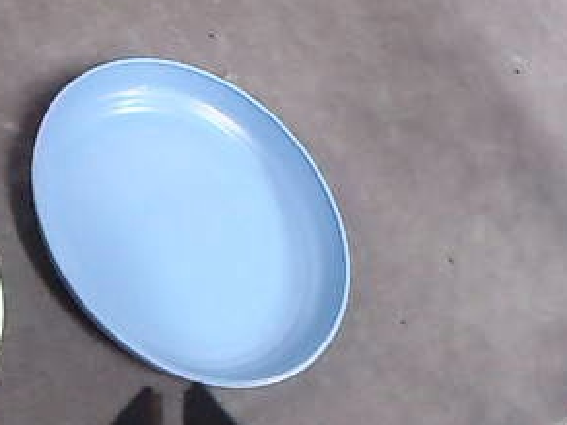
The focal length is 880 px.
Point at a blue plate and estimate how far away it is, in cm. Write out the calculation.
Pixel: (191, 220)
Edge pixels: (59, 93), (319, 352)
Size in the image = √((319 − 59)² + (352 − 93)²) = 367 px
Real size ≈ 19.9 cm
Depth = focal length × real size / size in the image = 880 × 19.9 / 367 = 47.7 cm
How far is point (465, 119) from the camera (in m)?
0.710
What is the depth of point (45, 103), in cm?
49.6
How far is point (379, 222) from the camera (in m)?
0.596
